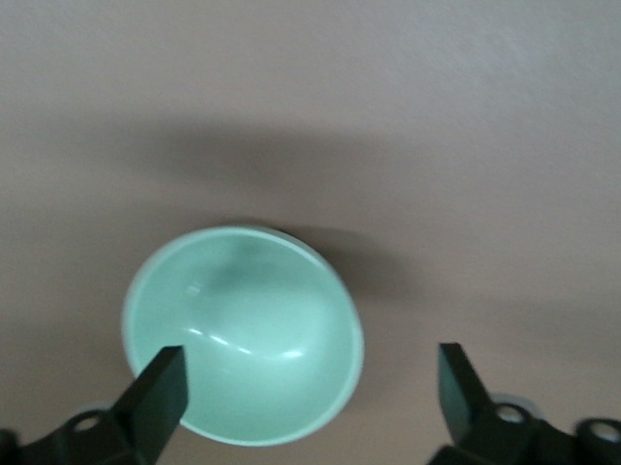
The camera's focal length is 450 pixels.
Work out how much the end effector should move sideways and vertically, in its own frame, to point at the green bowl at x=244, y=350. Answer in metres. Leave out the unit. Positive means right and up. [-0.054, -0.062]
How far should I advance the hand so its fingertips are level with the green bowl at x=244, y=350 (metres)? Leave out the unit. 0.127
